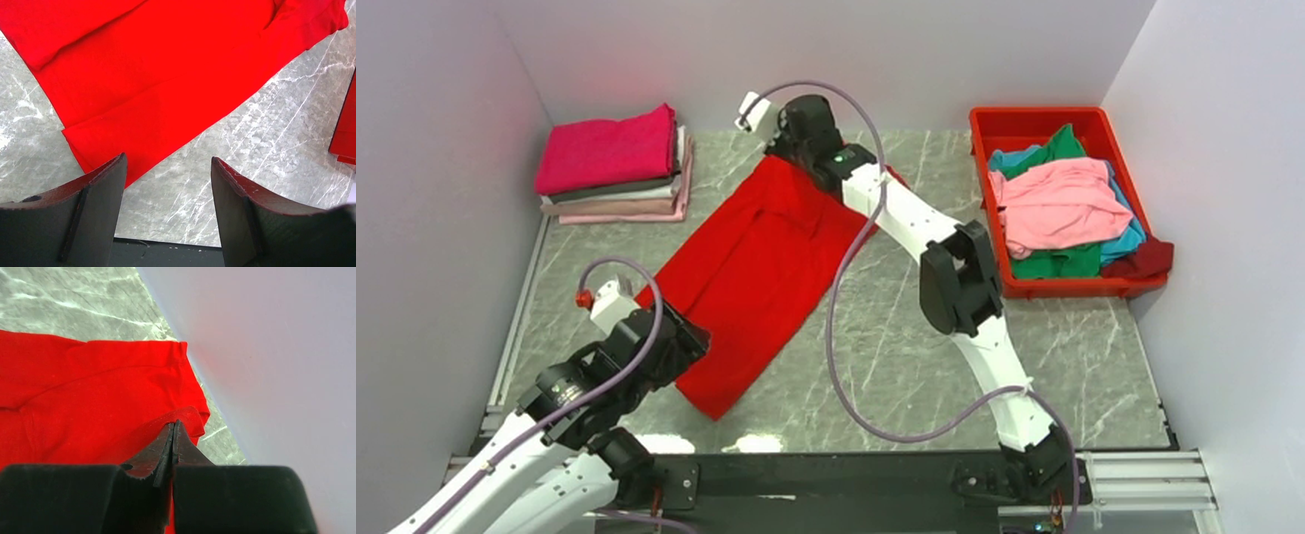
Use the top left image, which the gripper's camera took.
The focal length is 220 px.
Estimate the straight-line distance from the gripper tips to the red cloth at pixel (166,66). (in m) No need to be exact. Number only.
0.17
